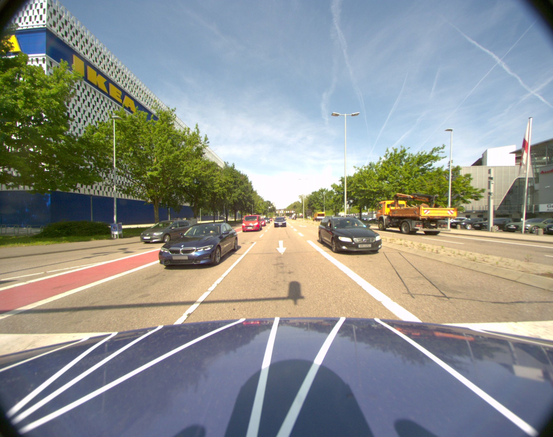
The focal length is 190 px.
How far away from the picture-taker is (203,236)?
8634 millimetres

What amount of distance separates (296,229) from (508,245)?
16736 millimetres

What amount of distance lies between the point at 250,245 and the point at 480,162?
107m

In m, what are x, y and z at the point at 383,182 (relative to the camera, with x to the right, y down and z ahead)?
(15.69, -5.60, 28.70)

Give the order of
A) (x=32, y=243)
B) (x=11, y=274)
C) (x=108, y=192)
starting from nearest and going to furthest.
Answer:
(x=11, y=274), (x=32, y=243), (x=108, y=192)

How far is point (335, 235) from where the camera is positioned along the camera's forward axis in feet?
27.3

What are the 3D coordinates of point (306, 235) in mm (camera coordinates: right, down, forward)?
(2458, 1268, 16371)

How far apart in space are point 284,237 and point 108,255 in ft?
35.3

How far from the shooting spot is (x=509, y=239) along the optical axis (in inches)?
503

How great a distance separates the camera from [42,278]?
6012 millimetres

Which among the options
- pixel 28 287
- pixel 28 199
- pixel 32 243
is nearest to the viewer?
pixel 28 287

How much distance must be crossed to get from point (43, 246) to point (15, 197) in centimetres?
2138

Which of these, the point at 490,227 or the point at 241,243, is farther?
the point at 490,227

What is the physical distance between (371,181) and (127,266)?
3250 centimetres

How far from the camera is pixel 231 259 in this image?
317 inches

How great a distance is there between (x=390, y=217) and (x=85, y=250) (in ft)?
76.5

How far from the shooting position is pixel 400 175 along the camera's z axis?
109 feet

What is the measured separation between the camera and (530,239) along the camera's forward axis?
487 inches

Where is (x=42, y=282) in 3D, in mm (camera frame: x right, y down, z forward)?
(-6822, 1795, 5649)

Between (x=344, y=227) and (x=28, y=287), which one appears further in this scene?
(x=344, y=227)

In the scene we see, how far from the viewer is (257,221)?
2223cm

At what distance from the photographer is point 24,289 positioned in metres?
5.08

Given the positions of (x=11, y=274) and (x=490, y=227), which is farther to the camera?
(x=490, y=227)
